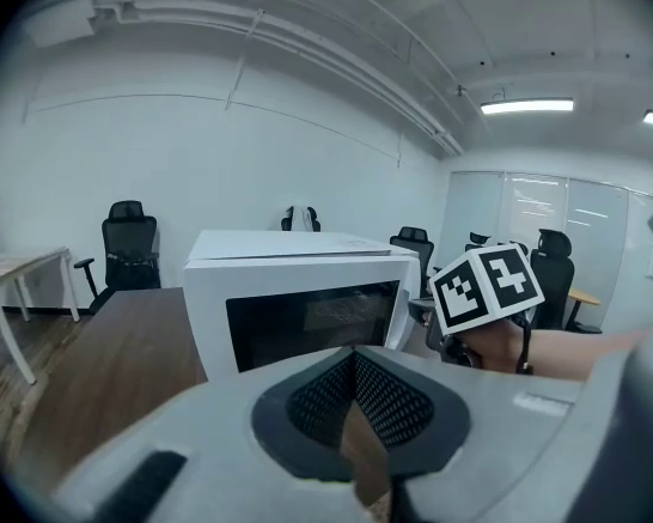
- Seen from the camera, which is farther off, the point at 438,293 or the point at 181,227?
- the point at 181,227
- Seen from the camera, which is farther off, the point at 221,151 or the point at 304,134?
- the point at 304,134
- What's the as-the-crow-flies distance from the point at 347,143 to the point at 358,117? Roughly is fine.
- 0.5 m
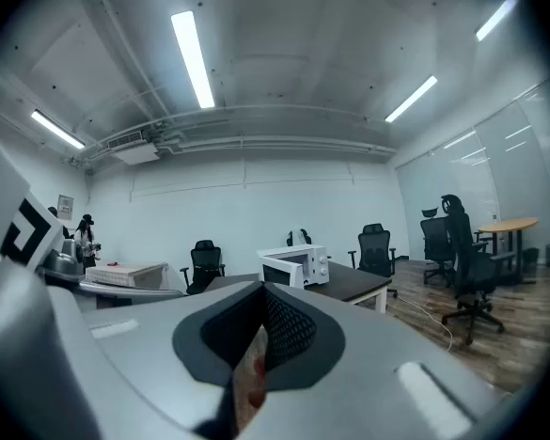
- Seen from the camera, which is farther off, the point at 274,279 or the point at 368,100?
- the point at 368,100
- What's the as-the-crow-flies distance from the point at 274,279 to the point at 228,258? Roughly is fine.
- 2.0 m
